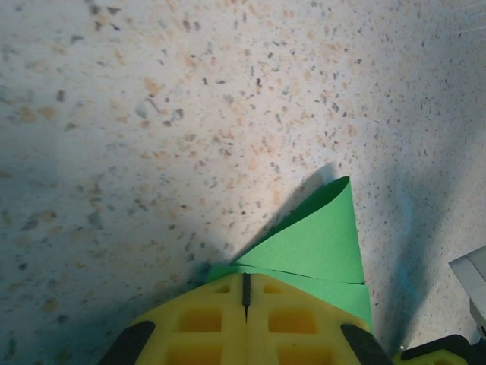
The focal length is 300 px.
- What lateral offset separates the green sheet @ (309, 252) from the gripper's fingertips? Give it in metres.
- right: 0.024 m
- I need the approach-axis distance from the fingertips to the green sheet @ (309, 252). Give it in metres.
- 0.024 m
